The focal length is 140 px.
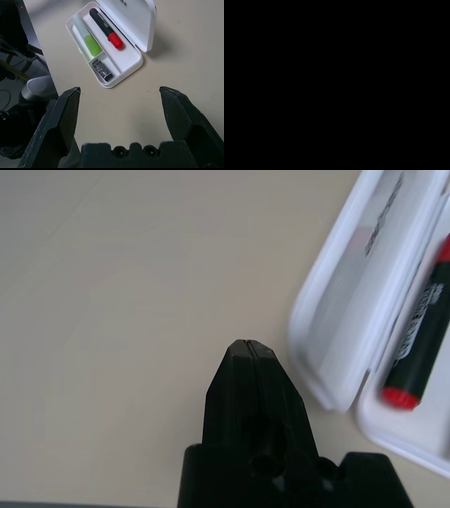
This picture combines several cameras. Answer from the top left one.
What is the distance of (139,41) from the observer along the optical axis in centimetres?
22.1

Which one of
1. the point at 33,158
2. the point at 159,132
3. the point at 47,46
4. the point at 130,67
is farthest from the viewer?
the point at 47,46

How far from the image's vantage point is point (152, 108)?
201 mm

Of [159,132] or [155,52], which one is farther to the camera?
[155,52]

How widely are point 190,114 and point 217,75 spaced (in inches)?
5.81

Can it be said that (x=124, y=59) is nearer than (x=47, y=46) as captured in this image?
Yes

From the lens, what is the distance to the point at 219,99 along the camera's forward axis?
0.18 m

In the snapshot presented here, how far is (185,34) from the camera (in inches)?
8.78

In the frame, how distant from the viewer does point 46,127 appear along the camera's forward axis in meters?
0.08

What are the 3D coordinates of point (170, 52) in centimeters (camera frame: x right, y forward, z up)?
(9.8, 22.2, 5.1)

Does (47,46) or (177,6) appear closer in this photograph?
(177,6)

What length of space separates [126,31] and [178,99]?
0.590ft

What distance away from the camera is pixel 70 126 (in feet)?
0.31

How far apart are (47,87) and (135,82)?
34.8 cm

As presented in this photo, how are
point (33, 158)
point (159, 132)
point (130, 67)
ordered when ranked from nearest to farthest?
1. point (33, 158)
2. point (159, 132)
3. point (130, 67)

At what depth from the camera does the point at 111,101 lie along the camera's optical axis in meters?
0.22

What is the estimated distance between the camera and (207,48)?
20.1 cm

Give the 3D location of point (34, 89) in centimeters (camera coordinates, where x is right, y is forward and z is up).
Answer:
(-24.4, 44.1, -2.0)

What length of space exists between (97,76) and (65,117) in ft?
0.54

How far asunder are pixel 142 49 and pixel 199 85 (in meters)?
0.10

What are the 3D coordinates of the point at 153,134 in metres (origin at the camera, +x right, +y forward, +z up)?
(0.060, 0.187, -0.070)

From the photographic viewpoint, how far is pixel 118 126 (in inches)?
8.14

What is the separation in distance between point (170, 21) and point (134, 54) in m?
0.09
